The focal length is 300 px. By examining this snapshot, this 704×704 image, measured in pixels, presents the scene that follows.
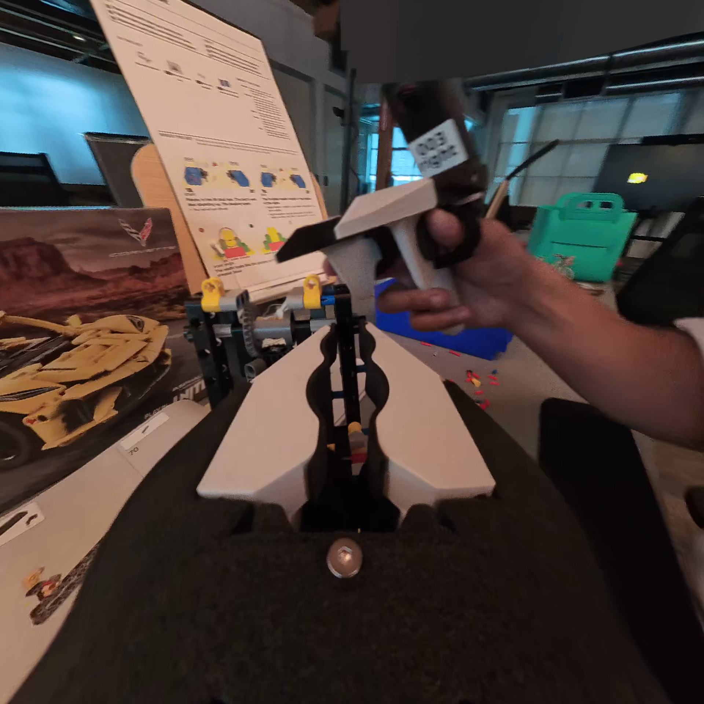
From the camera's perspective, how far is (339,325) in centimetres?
14.3

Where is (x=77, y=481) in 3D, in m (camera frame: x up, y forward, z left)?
(-0.136, 0.310, 0.288)

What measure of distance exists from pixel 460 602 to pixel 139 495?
0.212 feet

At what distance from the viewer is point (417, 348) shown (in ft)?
2.059

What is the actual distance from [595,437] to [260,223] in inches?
23.04

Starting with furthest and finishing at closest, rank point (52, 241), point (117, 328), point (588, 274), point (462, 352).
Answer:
1. point (588, 274)
2. point (462, 352)
3. point (117, 328)
4. point (52, 241)

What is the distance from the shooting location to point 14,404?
273mm

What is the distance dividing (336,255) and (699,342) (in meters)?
0.332

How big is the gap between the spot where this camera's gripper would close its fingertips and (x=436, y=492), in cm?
10.1

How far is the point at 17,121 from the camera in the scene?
2409 millimetres

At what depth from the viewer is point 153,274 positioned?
34.7 cm

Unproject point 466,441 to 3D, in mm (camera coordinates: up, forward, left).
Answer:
(-23, 75, -29)

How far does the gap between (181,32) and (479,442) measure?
2.231 ft

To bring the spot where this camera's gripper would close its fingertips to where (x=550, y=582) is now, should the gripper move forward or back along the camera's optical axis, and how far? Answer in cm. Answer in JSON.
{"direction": "back", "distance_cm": 10.3}

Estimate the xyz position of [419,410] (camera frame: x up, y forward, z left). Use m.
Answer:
(-0.017, 0.084, -0.019)

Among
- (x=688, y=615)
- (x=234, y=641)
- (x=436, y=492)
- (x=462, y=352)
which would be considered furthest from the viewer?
(x=462, y=352)

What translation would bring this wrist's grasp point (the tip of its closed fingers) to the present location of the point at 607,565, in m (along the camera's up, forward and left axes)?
(-0.191, 0.091, -0.210)

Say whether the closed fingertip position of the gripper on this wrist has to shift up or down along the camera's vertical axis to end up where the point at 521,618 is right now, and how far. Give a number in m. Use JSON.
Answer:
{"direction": "down", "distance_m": 0.053}

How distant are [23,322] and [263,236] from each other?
0.329 metres

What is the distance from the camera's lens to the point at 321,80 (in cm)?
443.2

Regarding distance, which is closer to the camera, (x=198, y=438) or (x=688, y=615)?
(x=198, y=438)

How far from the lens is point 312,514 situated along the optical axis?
0.194 meters

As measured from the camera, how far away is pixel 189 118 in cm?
43.0

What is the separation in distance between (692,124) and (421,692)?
26.982ft

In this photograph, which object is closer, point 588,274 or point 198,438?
point 198,438

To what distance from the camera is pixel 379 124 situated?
4010 mm

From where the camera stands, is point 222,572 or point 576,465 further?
point 576,465
